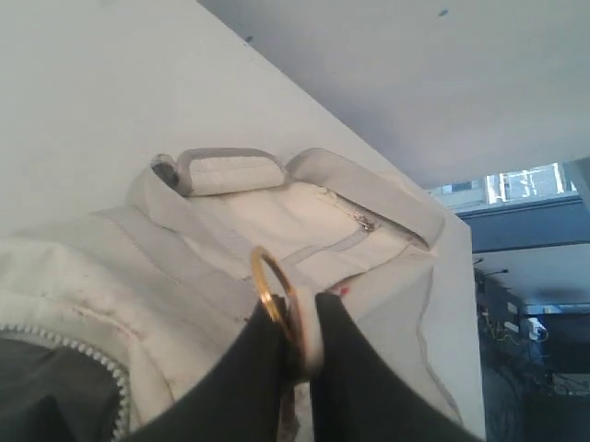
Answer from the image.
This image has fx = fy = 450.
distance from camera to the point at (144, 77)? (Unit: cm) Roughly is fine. 39 cm or so.
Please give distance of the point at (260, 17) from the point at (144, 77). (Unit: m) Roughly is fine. About 0.16 m.
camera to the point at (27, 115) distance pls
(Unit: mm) The camera is 312 mm from the point at (27, 115).
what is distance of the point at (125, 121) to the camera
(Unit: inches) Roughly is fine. That's 14 in.
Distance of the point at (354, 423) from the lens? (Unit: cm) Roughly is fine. Around 6 cm.
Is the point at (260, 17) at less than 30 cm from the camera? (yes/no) No.
